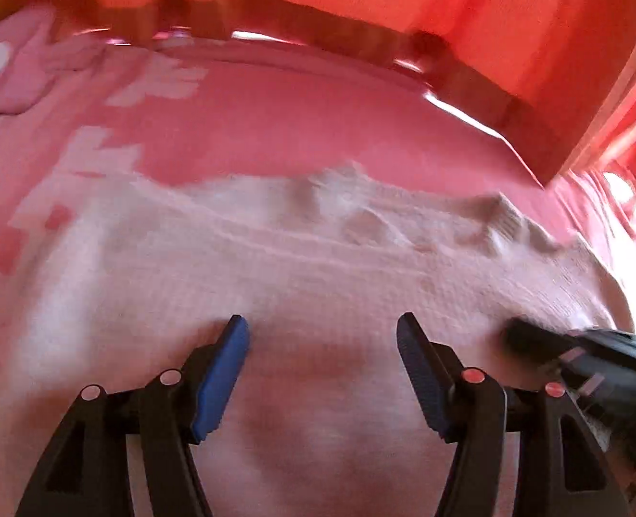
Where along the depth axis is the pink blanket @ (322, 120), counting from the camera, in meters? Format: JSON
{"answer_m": 0.254}
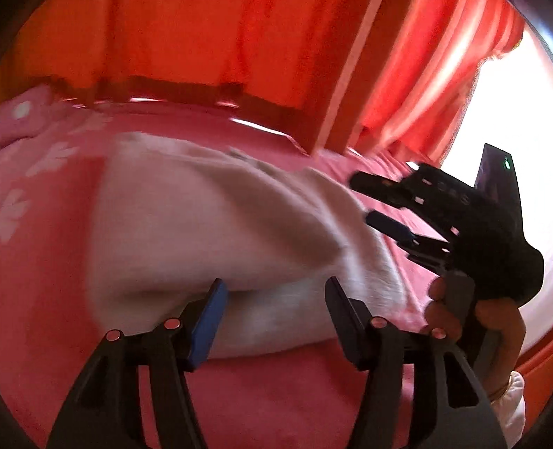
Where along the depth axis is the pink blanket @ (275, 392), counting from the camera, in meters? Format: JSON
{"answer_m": 0.141}
